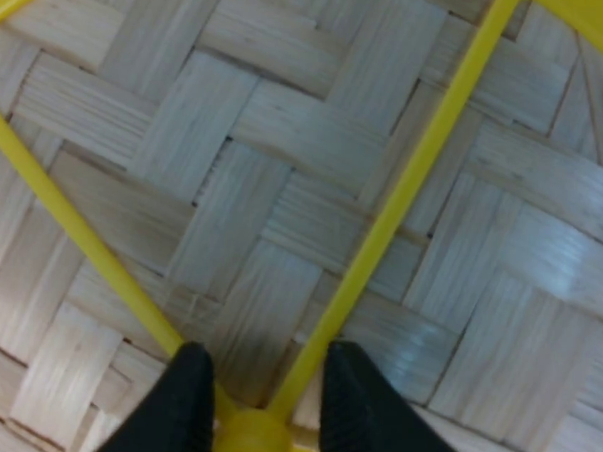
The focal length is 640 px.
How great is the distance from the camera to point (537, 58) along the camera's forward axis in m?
0.125

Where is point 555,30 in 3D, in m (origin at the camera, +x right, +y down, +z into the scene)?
(0.048, -0.037, 0.126)

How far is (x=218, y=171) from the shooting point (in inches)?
5.04

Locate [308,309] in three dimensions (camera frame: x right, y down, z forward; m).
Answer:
(0.001, 0.016, 0.126)

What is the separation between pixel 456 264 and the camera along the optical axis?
0.122 metres

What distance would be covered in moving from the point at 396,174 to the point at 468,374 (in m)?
0.039

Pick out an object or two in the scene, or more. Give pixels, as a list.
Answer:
- knob (253, 442)

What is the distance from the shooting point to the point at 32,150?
132 mm

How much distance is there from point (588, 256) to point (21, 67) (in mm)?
120

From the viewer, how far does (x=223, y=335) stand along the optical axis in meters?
0.128

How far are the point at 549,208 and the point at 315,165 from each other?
1.72 inches

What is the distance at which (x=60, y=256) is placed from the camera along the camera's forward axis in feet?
0.435

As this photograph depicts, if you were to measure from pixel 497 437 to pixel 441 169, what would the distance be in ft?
0.166

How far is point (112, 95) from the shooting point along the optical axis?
0.134m

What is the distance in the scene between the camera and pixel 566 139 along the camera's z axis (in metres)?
0.123
